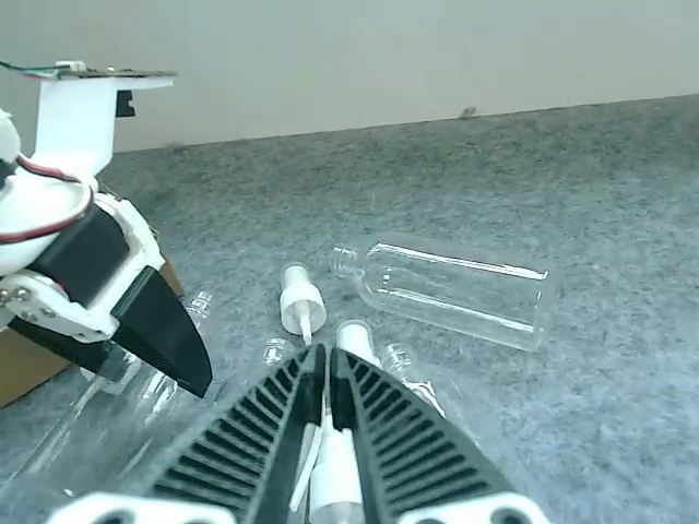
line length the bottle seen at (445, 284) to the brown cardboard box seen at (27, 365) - 21.8 cm
